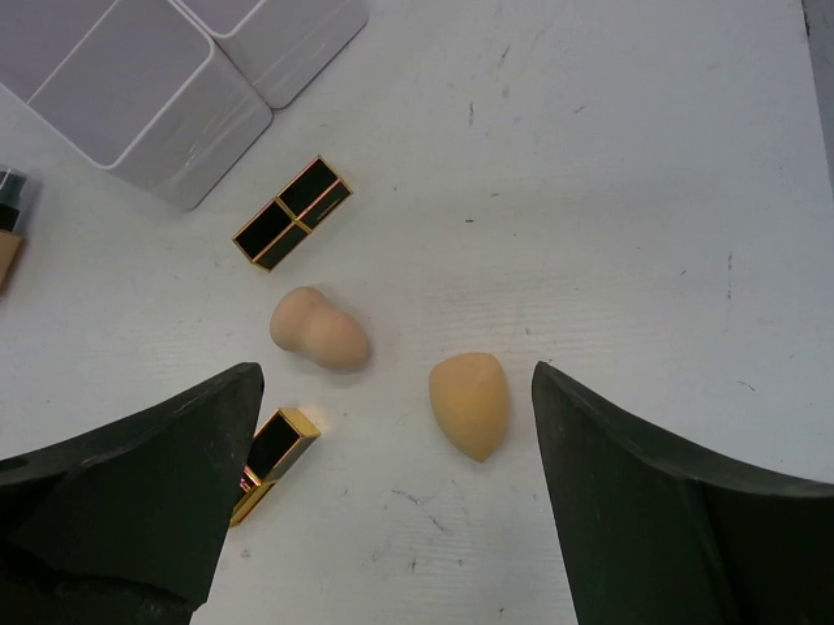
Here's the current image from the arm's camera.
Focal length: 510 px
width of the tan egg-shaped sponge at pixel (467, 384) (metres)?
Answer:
Probably around 0.039 metres.
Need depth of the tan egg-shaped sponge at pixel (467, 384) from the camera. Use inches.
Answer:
Close to 10.0 inches.
